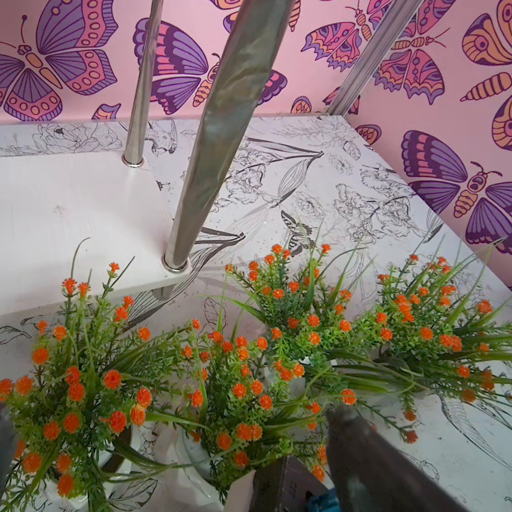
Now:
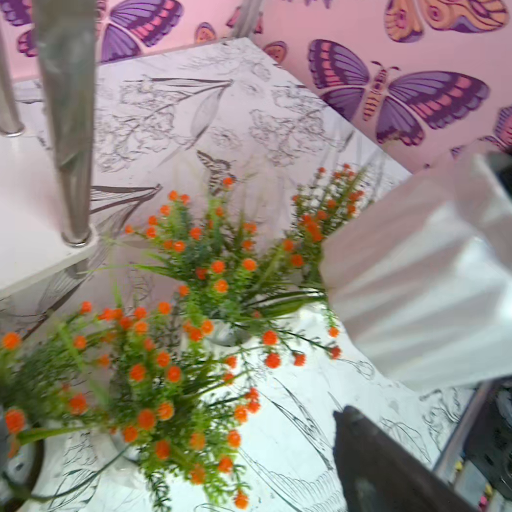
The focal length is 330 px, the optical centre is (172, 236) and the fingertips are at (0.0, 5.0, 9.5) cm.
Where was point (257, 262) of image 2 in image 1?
[350, 326]
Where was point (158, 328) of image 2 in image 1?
[254, 359]
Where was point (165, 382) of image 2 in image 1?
[256, 407]
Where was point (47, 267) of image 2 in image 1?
[148, 283]
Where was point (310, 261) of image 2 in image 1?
[395, 340]
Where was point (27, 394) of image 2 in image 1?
[151, 380]
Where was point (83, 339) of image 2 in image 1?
[191, 350]
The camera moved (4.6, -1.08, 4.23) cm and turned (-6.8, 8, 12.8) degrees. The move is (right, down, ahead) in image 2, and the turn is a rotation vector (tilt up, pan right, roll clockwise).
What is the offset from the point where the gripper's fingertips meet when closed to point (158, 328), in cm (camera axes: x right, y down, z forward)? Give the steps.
Match in image 1: (254, 359)
Lens distortion: small
Without the rotation = (254, 359) rotated by (6.8, -8, -12.8) degrees = (224, 299)
Disparity in x = 224 - 158 = 66 px
Pixels from centre = 224 - 172 = 52 px
Depth = (focal length * move right - pixels from centre * move ahead) / disparity = (330 * 4.6 - 52 * 4.23) / 66 = (1518 - 219.96) / 66 = 1298.04 / 66 = 19.7 cm
Right of the camera: about -0.8 cm
Down from the camera: about 5.2 cm
Offset = (right, down, depth) - fingertips = (-0.8, 5.2, 19.7) - (0.0, 5.0, 9.5) = (-0.8, 0.2, 10.2) cm
Would the fingertips close on that exact spot? no
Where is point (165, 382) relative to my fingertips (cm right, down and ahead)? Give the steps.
Match in image 1: (256, 407)
Lens distortion: small
Without the rotation = (256, 407) rotated by (6.8, -8, -12.8) degrees = (234, 340)
Disparity in x = 234 - 165 = 69 px
Pixels from centre = 234 - 172 = 62 px
Depth = (focal length * move right - pixels from centre * move ahead) / disparity = (330 * 4.6 - 62 * 4.23) / 69 = (1518 - 262.26) / 69 = 1255.74 / 69 = 18.2 cm
Right of the camera: about -0.4 cm
Down from the camera: about 7.6 cm
Offset = (right, down, depth) - fingertips = (-0.4, 7.6, 18.2) - (0.0, 5.0, 9.5) = (-0.4, 2.6, 8.7) cm
Would the fingertips close on that exact spot? no
